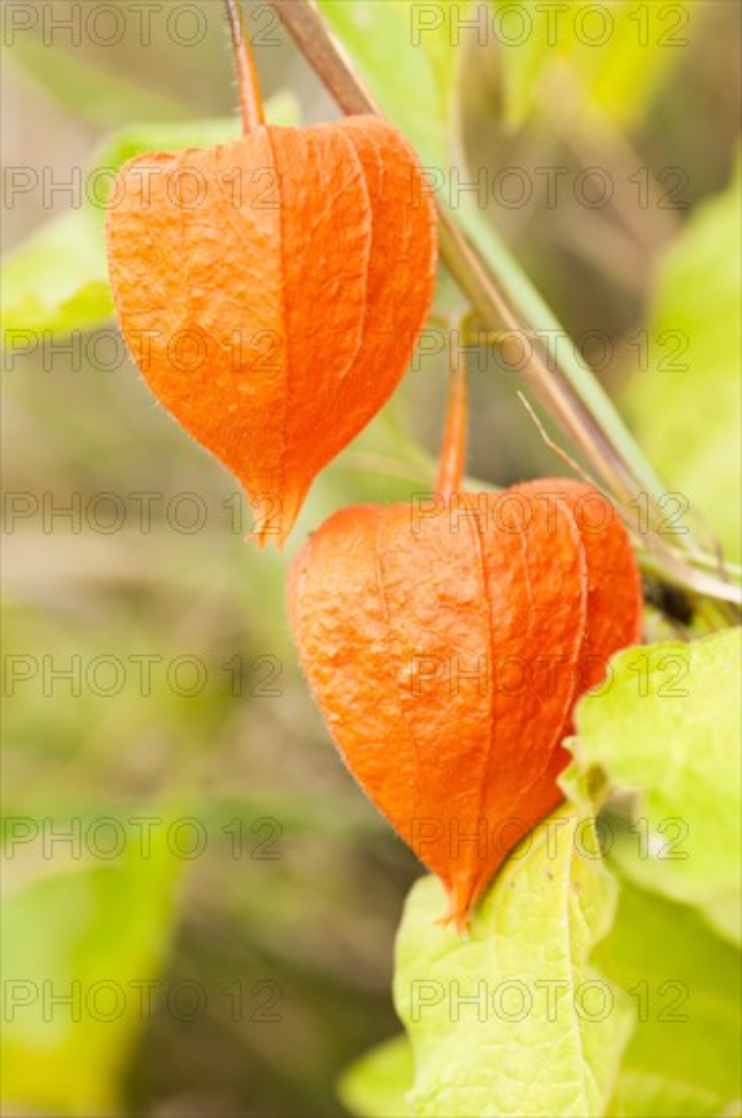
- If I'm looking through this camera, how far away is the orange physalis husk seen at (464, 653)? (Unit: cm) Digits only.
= 28.1
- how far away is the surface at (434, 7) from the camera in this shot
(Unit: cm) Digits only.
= 33.2
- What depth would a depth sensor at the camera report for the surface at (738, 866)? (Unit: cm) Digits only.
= 26.1
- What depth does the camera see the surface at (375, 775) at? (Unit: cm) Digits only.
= 28.7
